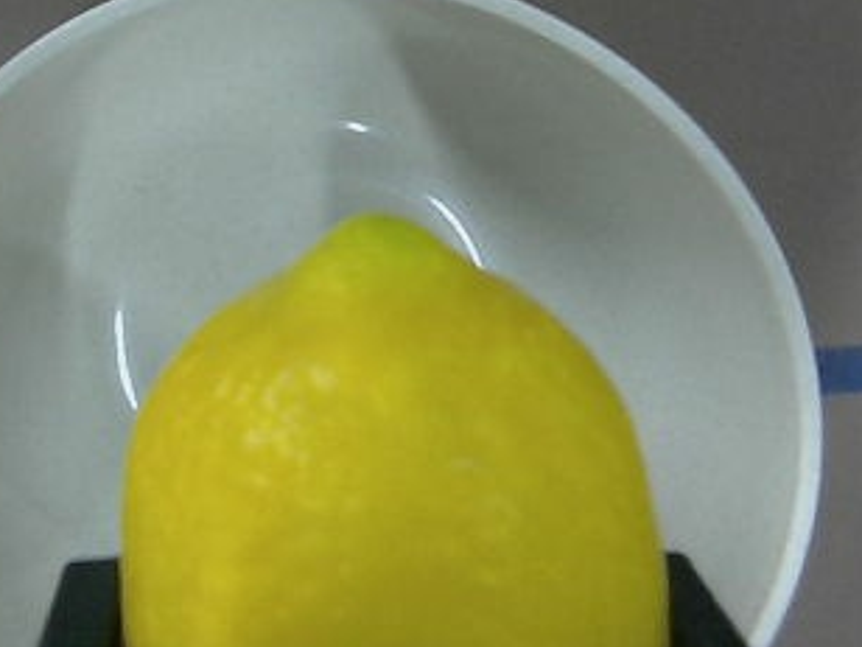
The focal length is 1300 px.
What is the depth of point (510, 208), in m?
0.262
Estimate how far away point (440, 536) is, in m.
0.132
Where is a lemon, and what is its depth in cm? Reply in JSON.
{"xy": [398, 603], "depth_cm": 13.0}
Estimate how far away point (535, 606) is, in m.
0.131
